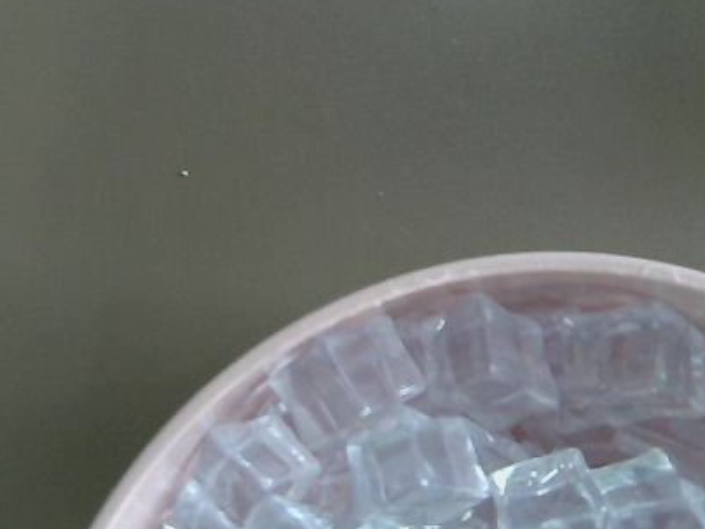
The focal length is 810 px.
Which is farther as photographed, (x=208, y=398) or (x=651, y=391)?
(x=651, y=391)

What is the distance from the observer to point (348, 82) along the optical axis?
9.83 inches

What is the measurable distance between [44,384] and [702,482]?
18.5cm

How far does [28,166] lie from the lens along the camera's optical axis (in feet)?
0.815

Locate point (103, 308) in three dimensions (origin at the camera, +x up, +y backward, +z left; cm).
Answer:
(-1.3, -25.0, 7.7)

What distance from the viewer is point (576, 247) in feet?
0.830

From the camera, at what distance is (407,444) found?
179mm

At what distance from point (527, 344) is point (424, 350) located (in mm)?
23

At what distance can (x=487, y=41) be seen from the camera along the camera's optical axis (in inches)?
9.85

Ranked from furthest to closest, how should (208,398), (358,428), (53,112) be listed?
(53,112) > (358,428) > (208,398)

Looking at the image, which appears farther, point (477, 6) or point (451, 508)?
point (477, 6)

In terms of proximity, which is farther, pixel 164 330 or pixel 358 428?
pixel 164 330

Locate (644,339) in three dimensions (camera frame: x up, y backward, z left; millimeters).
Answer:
(-16, -177, -63)

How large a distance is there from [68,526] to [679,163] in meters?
0.220

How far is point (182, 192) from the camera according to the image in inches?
9.83

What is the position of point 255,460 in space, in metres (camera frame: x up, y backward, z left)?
(-0.041, -0.173, 0.020)

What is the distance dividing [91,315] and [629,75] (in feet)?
0.602

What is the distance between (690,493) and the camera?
18.6 cm

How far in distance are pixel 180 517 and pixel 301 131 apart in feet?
0.406

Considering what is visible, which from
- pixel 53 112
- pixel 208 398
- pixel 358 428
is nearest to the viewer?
pixel 208 398

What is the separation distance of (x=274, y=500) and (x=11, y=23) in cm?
17.0

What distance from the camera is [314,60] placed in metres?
0.249

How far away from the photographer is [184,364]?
0.251 meters
